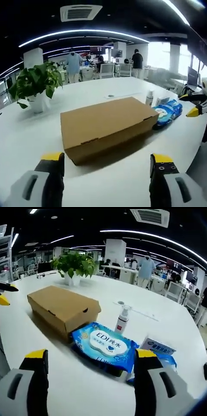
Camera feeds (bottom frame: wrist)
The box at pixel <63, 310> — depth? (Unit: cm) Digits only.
24
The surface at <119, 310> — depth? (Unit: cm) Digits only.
47
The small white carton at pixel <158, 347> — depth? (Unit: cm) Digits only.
23
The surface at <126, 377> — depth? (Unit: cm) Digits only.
19
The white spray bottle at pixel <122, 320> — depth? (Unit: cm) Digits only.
26
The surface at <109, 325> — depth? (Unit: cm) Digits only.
36
